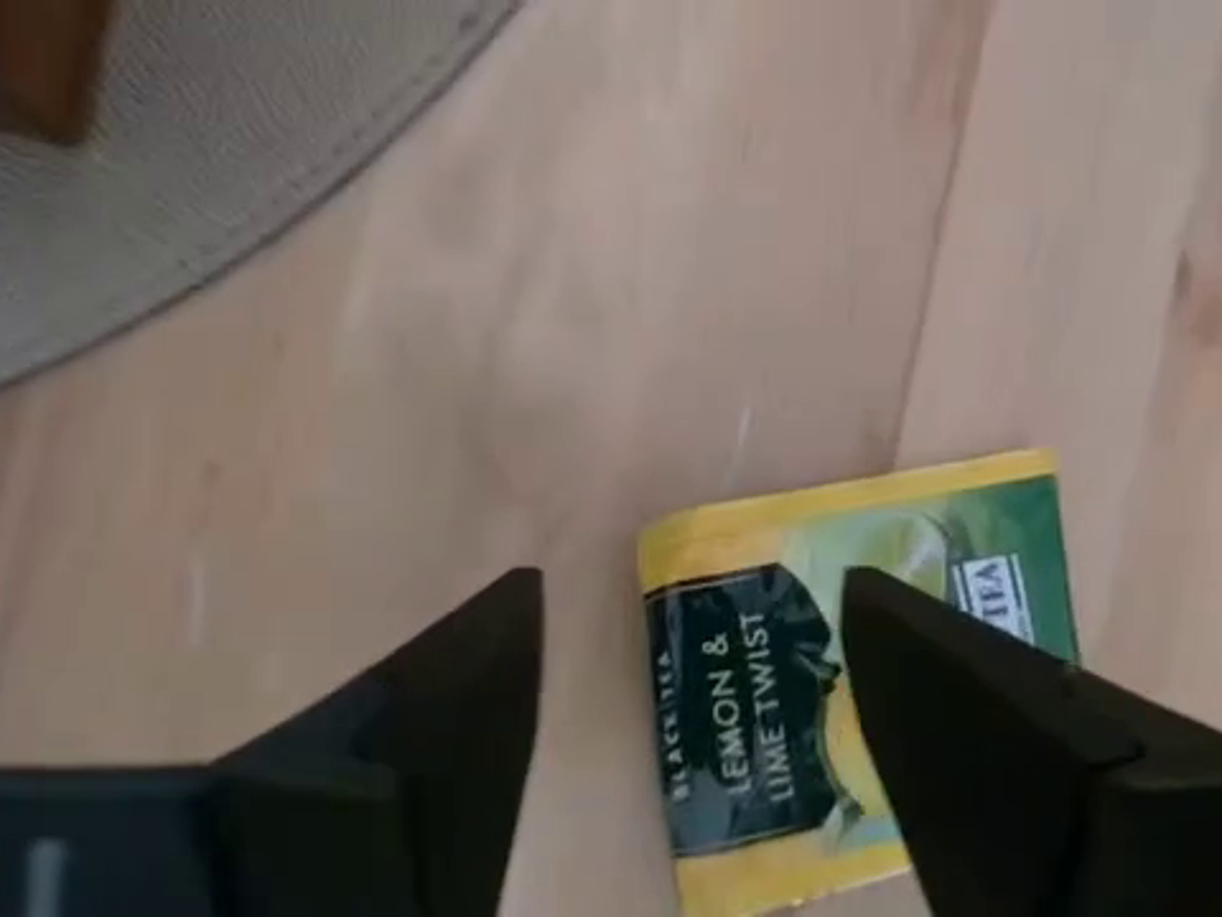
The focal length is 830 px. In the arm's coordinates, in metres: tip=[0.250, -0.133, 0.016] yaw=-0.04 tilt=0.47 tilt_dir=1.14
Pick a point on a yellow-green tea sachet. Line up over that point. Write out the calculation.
Yellow-green tea sachet: pixel (739, 689)
Going straight down, the gripper lands at: (661, 597)
Error right in the picture ~ 0.013 m
Error up in the picture ~ -0.016 m
Picture right, in the arm's axes = (cos(yaw), sin(yaw)) = (cos(-0.04), sin(-0.04)) = (0.999, -0.040)
Picture up, in the arm's axes = (-sin(yaw), cos(yaw)) = (0.040, 0.999)
Move = error right * picture right + error up * picture up = 0.013 * (0.999, -0.040) + (-0.016) * (0.040, 0.999) = (0.012, -0.017) m
Target = tip + move = (0.250, -0.133) + (0.012, -0.017) = (0.262, -0.150) m
Distance to move = sqrt(0.012**2 + (-0.017)**2) = 0.021 m
Lined up before the move (within 0.02 m)? 0.021 >= 0.02, so no
